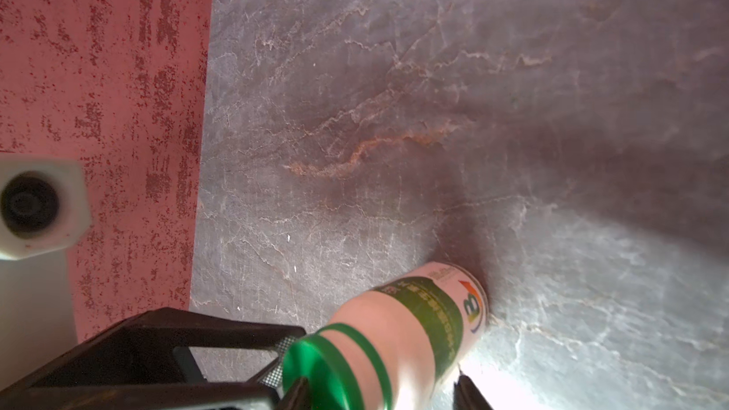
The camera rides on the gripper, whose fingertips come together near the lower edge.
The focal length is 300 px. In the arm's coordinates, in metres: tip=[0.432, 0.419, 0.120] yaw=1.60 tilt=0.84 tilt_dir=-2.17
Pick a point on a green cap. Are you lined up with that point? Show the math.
Green cap: pixel (327, 404)
Spot straight below the gripper: (375, 396)
Gap right in the picture ≈ -0.008 m
Gap up in the picture ≈ 0.000 m
Picture right, in the arm's axes = (cos(yaw), sin(yaw)) = (cos(1.60), sin(1.60)) = (-0.029, 1.000)
Picture up, in the arm's axes = (-sin(yaw), cos(yaw)) = (-1.000, -0.029)
Move = gap right * picture right + gap up * picture up = -0.008 * (-0.029, 1.000) + 0.000 * (-1.000, -0.029) = (0.000, -0.008) m
Target = tip + move = (0.432, 0.419) + (0.000, -0.008) = (0.432, 0.411) m
Distance to move = sqrt(0.000^2 + (-0.008)^2) = 0.008 m
Lined up (within 0.02 m)? 0.008 < 0.02, so yes
